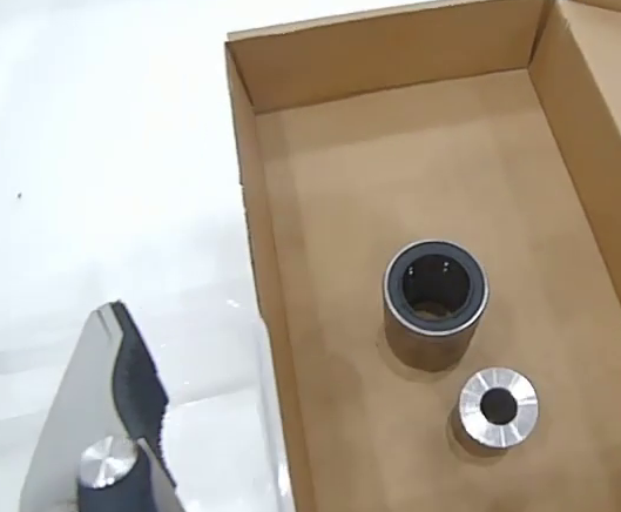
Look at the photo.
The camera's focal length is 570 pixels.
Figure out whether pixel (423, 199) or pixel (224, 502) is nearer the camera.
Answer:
Pixel (224, 502).
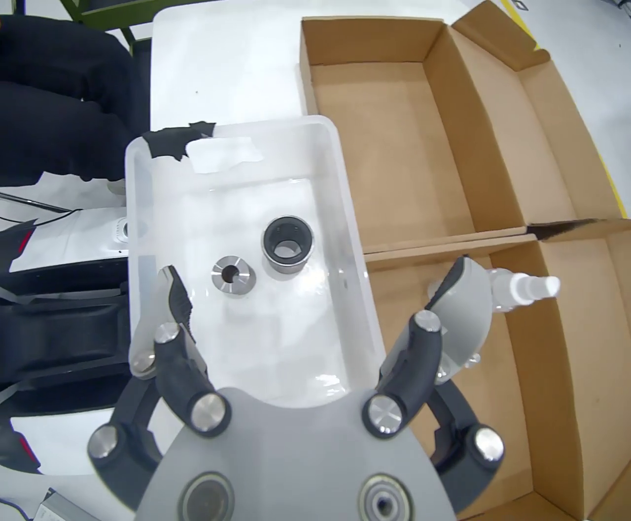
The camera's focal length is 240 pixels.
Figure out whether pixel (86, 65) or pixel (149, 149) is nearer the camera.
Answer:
Pixel (149, 149).
